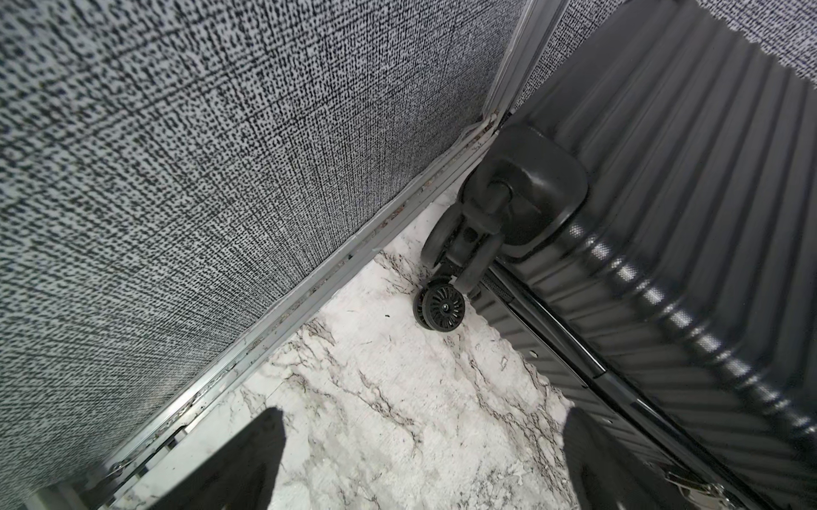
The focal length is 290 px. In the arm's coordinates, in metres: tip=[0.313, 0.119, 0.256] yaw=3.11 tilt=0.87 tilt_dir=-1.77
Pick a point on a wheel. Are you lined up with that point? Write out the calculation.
Wheel: at (444, 301)
Going straight down, the gripper lands at: (374, 392)
Offset right in the image ≈ 0.070 m
Offset up in the image ≈ 0.086 m
Image right, in the arm's axes = (cos(yaw), sin(yaw)) = (cos(3.11), sin(3.11)) = (-1.000, 0.032)
Image up, in the arm's axes = (-sin(yaw), cos(yaw)) = (-0.032, -1.000)
Move = offset right · image right + offset up · image up = 0.070 · (-1.000, 0.032) + 0.086 · (-0.032, -1.000) = (-0.073, -0.084) m
New position = tip + move = (0.313, 0.119) + (-0.073, -0.084) = (0.240, 0.035) m
Distance to move = √((-0.073)² + (-0.084)²) = 0.111 m
Lined up (within 0.02 m)? 0.111 ≥ 0.02, so no
